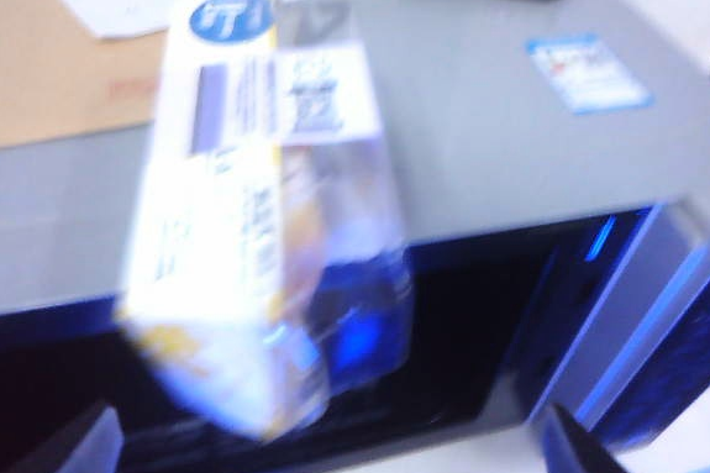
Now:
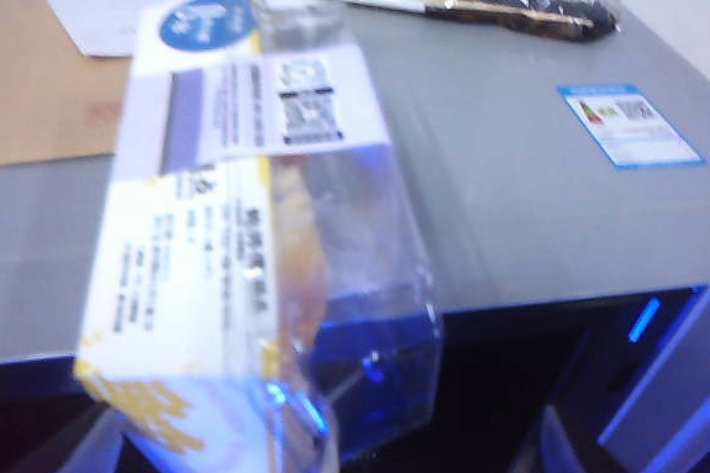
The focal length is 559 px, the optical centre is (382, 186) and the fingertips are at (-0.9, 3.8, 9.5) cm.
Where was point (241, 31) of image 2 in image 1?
[260, 26]
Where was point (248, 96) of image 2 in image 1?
[265, 88]
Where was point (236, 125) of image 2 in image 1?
[253, 114]
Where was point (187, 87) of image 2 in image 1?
[213, 79]
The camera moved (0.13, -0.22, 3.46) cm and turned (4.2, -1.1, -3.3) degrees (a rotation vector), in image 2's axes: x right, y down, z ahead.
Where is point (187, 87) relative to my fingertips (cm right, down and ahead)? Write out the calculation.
Same point in image 1: (213, 79)
Lens distortion: small
Corrected for the turn = (213, 79) rotated by (-4.2, 1.1, 3.3) degrees = (232, 112)
Parallax in x = 232 - 187 = 45 px
Pixels from centre = 232 - 382 = -150 px
Depth = (focal length × move right - pixels from centre × move ahead) / parallax = (559 × 0.13 - (-150) × 3.46) / 45 = (72.67 - (-519)) / 45 = 591.67 / 45 = 13.1 cm
Right of the camera = (x - centre x) × depth / focal length = (187 - 382) × 13.1 / 559 = -4.6 cm
Down from the camera = (y - centre y) × depth / focal length = (87 - 186) × 13.1 / 559 = -2.3 cm
From the fingertips = (right, down, depth) - fingertips = (-4.6, -2.3, 13.1) - (-0.9, 3.8, 9.5) = (-3.7, -6.1, 3.6) cm
Would the fingertips close on that exact spot? no
